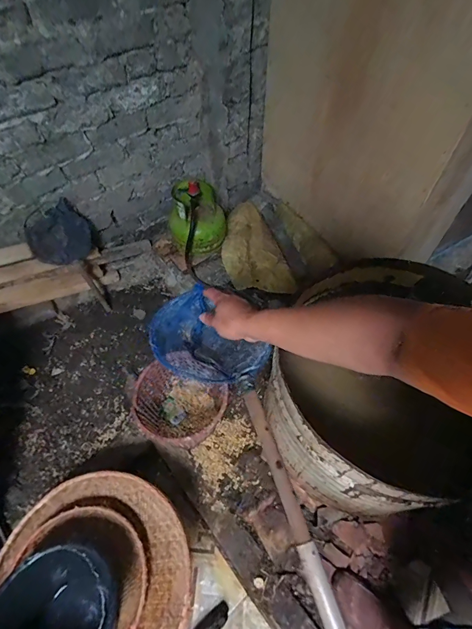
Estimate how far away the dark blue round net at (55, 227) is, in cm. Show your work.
Edge pixels: (52, 206), (83, 261)
Actual size ~ 25.9 cm
Size in pixels = sqrt((83 - 52)**2 + (261 - 206)**2) = 63 px
Focal length ~ 340 px
Depth = focal length * actual size / size in pixels = 340 * 25.9 / 63 = 139.8 cm
